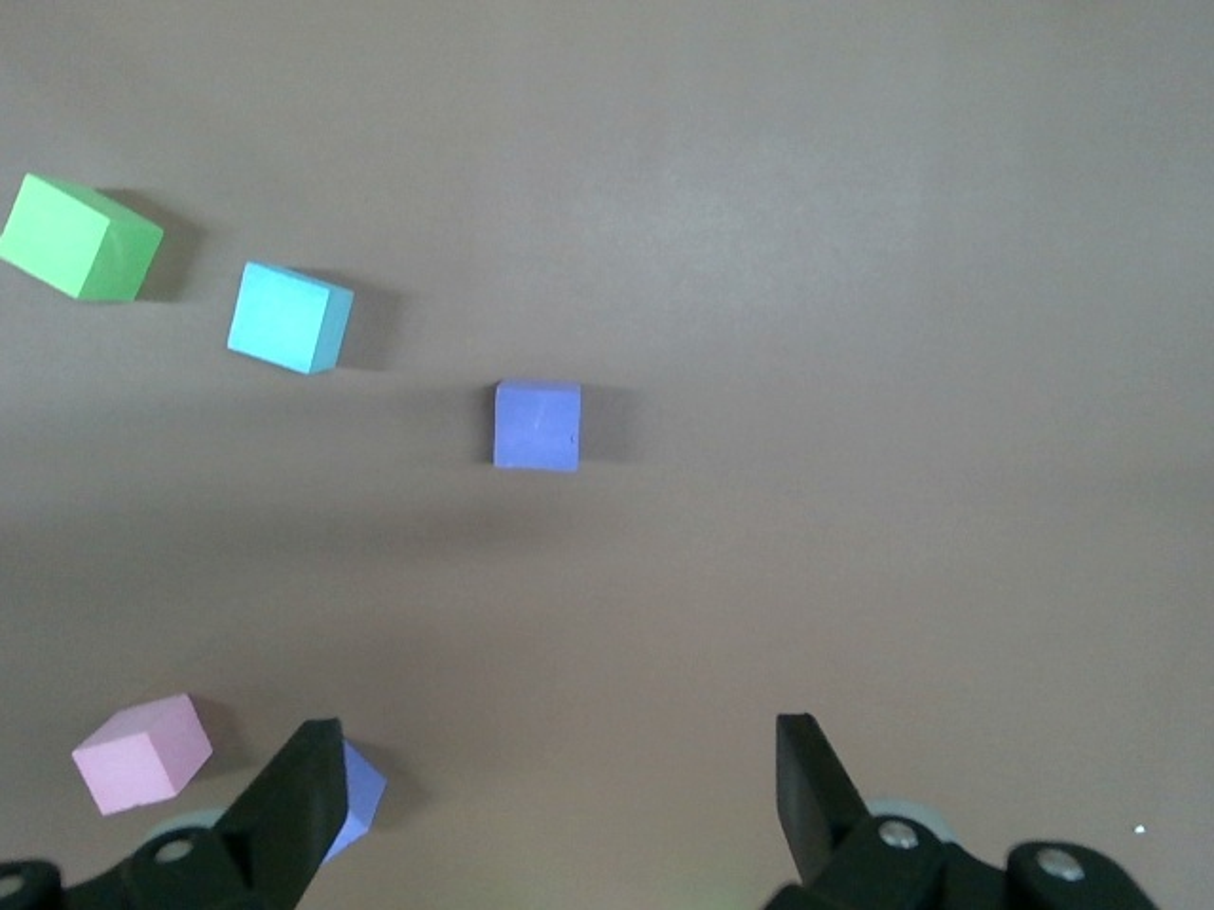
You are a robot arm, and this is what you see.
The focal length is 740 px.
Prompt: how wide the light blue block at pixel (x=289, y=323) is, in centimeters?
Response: 7.7cm

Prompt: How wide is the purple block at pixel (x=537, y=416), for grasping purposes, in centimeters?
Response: 5.9cm

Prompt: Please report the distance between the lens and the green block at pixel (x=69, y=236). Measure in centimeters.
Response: 49.0cm

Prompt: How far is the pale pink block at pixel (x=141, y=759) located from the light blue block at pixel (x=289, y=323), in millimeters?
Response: 364mm

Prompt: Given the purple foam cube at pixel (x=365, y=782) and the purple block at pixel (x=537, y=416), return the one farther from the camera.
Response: The purple foam cube

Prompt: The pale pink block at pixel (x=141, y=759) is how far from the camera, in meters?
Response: 0.567m

